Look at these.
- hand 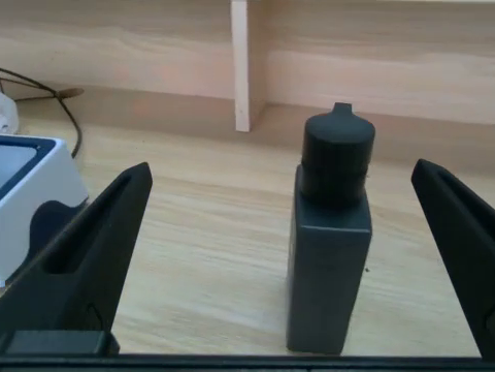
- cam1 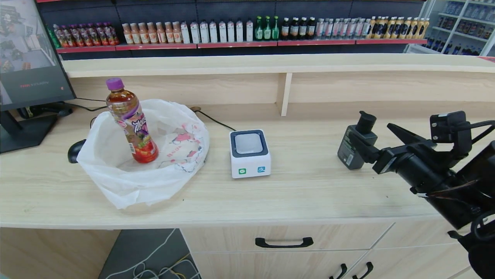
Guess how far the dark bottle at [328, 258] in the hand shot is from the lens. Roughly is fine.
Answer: 154 mm
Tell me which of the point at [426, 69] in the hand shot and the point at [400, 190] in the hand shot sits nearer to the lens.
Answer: the point at [400, 190] in the hand shot
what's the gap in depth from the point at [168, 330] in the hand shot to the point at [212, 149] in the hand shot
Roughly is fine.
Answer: 193 mm
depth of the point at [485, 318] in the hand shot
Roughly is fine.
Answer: 82 mm
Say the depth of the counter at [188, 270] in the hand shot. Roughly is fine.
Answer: 271 mm
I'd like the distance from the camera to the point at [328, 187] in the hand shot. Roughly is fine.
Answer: 149 mm
